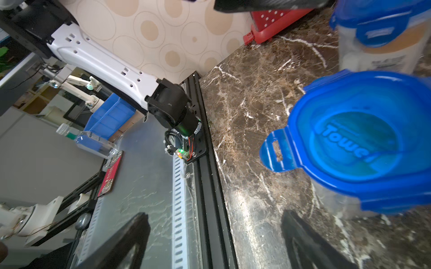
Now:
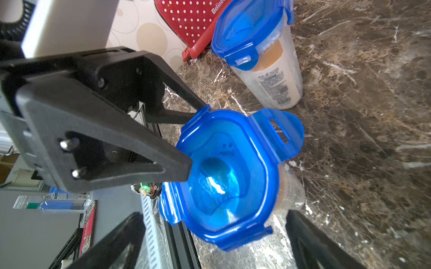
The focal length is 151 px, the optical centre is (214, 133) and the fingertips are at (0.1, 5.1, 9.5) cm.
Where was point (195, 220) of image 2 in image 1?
[319, 169]
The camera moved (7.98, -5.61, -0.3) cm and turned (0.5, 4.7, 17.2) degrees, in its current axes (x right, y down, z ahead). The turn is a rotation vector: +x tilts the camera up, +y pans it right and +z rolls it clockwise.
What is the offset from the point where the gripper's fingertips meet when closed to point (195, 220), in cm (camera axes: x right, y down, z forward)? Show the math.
Same point in image 1: (319, 169)
Lens distortion: small
Without the rotation = (319, 169) rotated by (-0.5, -4.7, -17.2) degrees = (308, 139)
Disparity in x = 308 - 195 = 113 px
Pixels from centre = 308 - 214 = 94 px
Depth = (focal length * move right - pixels from centre * move ahead) / disparity = (151 * 7.98 - 94 * (-0.3)) / 113 = (1204.98 - (-28.2)) / 113 = 1233.18 / 113 = 10.9 cm
Right of the camera ~ -1.4 cm
Down from the camera ~ 5.9 cm
Offset = (right, down, depth) - fingertips = (-1.4, 5.9, 10.9) - (0.1, 5.1, 9.5) = (-1.5, 0.8, 1.4) cm
Would the fingertips close on that exact spot? maybe
